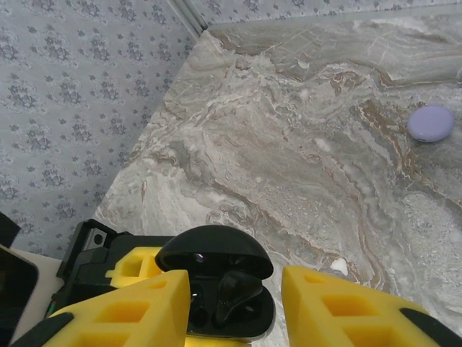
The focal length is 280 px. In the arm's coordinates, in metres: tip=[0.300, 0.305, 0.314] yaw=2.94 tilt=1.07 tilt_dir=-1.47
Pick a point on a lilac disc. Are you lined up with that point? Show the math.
Lilac disc: at (431, 123)
Spot straight below the gripper: (249, 285)
Gap right in the picture ≈ 0.138 m
Gap up in the picture ≈ 0.215 m
Picture right, in the arm's axes = (cos(yaw), sin(yaw)) = (cos(2.94), sin(2.94)) = (-0.980, 0.200)
Picture up, in the arm's axes = (-sin(yaw), cos(yaw)) = (-0.200, -0.980)
Move = gap right · picture right + gap up · picture up = 0.138 · (-0.980, 0.200) + 0.215 · (-0.200, -0.980) = (-0.178, -0.183) m
Target = tip + move = (0.300, 0.305) + (-0.178, -0.183) = (0.122, 0.122) m
Length of the move = √((-0.178)² + (-0.183)²) = 0.255 m
Lined up (within 0.02 m)? 0.255 ≥ 0.02, so no
